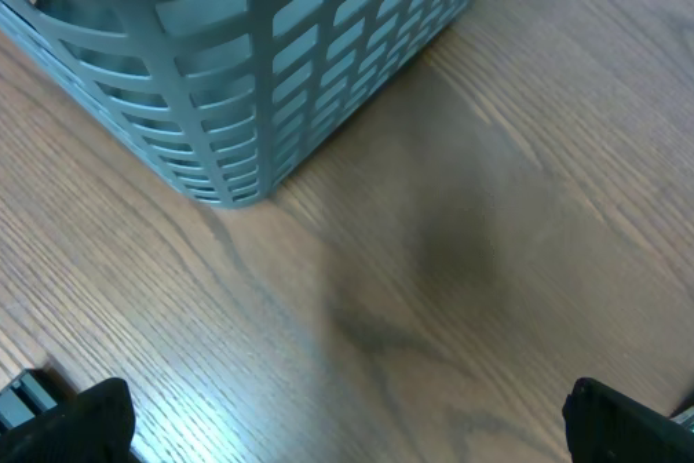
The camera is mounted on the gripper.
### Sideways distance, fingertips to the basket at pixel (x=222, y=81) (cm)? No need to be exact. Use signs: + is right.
-4

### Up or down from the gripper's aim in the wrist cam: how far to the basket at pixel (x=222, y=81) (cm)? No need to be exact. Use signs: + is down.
-6

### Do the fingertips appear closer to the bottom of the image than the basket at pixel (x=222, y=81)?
yes

